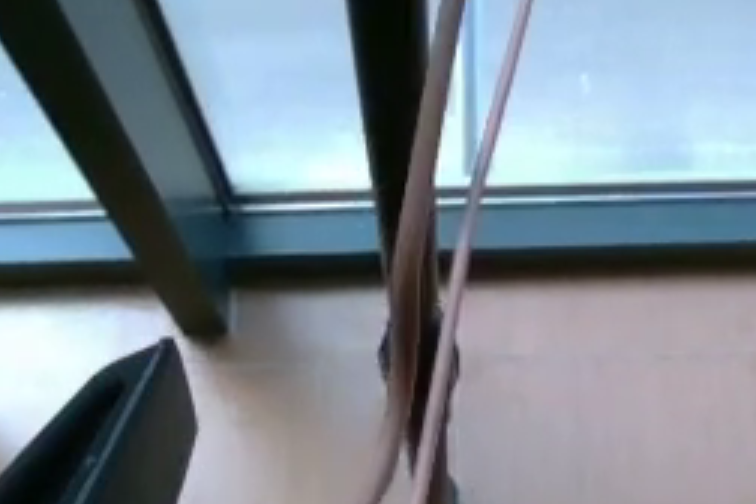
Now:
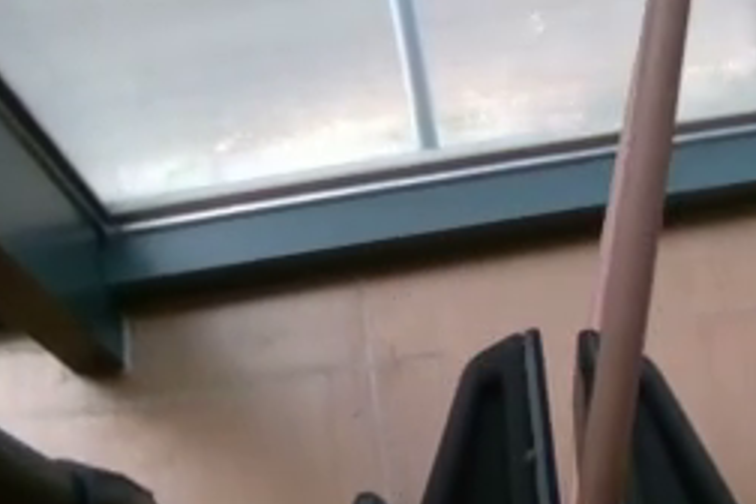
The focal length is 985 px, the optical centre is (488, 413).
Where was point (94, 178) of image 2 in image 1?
[228, 160]
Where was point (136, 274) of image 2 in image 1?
[252, 251]
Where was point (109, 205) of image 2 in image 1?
[235, 186]
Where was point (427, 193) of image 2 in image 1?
[517, 213]
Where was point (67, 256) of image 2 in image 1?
[200, 226]
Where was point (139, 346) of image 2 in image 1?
[242, 316]
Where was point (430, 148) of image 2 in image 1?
[531, 173]
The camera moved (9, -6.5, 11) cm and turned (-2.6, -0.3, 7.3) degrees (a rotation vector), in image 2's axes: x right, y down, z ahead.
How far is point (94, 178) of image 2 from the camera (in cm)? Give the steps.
Same point in image 1: (228, 160)
Lens distortion: small
Without the rotation = (228, 160) rotated by (2.6, 0.3, -7.3) degrees = (197, 148)
Shift in x = 197 - 94 = 103 px
Pixels from centre = 197 - 488 = -291 px
Depth = (focal length · move right - pixels from centre · move ahead) / shift = (985 · 9 - (-291) · 11) / 103 = (8865 - (-3201)) / 103 = 12066 / 103 = 117.1 cm
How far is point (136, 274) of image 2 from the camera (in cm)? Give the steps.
Same point in image 1: (252, 251)
Lens distortion: small
Without the rotation = (252, 251) rotated by (2.6, 0.3, -7.3) degrees = (234, 236)
Shift in x = 234 - 136 = 98 px
Pixels from centre = 234 - 488 = -254 px
Depth = (focal length · move right - pixels from centre · move ahead) / shift = (985 · 9 - (-254) · 11) / 98 = (8865 - (-2794)) / 98 = 11659 / 98 = 119.0 cm
